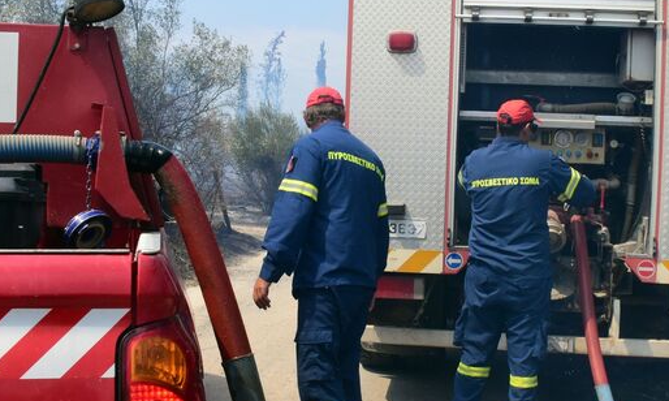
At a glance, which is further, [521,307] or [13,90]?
[521,307]

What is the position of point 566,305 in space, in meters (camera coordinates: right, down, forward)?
(1.52, 0.69, 5.74)

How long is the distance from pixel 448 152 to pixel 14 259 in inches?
154

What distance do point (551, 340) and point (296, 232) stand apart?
2093 millimetres

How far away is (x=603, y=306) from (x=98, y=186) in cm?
400

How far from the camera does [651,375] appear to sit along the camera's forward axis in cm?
649

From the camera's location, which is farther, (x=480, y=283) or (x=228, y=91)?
(x=228, y=91)

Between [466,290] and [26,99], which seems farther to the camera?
[466,290]

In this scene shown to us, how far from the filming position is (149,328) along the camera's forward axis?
1.94 metres

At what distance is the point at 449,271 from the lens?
18.2 feet

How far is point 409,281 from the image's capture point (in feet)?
18.4

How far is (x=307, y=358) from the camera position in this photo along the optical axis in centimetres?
421

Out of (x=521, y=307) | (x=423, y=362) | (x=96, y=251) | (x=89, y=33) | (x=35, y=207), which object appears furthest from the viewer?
(x=423, y=362)

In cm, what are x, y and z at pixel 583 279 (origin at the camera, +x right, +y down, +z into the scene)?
(149, 47, 521)

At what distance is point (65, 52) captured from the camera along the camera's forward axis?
373 cm

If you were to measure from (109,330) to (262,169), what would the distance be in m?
21.5

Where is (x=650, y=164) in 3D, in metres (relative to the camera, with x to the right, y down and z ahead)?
(2.04, -0.23, 5.64)

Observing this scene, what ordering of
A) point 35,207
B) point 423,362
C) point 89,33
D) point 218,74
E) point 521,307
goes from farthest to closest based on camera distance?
point 218,74
point 423,362
point 521,307
point 89,33
point 35,207

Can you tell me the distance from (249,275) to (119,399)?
11135mm

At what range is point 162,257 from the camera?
6.70 ft

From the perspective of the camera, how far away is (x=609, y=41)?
646 centimetres

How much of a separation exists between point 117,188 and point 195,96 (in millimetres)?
15766

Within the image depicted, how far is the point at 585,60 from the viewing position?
655 cm
